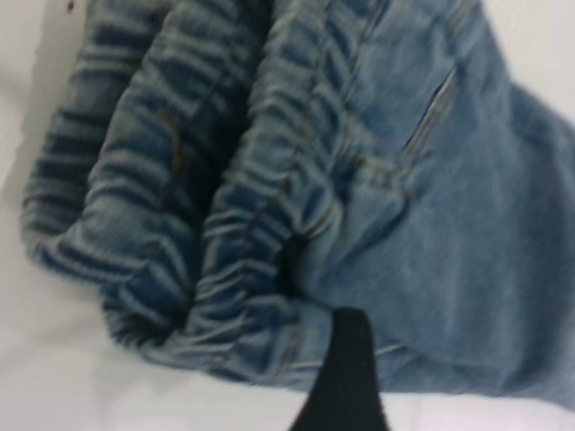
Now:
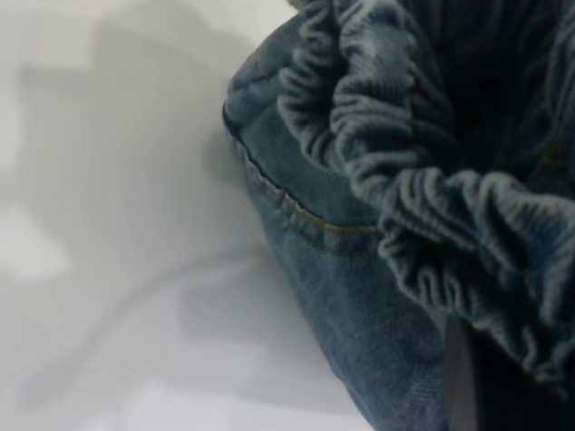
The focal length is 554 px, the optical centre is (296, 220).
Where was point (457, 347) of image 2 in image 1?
on the gripper
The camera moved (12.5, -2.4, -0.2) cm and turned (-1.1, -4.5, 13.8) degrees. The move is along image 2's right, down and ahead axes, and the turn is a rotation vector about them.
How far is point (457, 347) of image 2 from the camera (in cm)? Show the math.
Same point in image 1: it moves with the camera, so can't triangulate
Estimated depth ≈ 11.6 cm
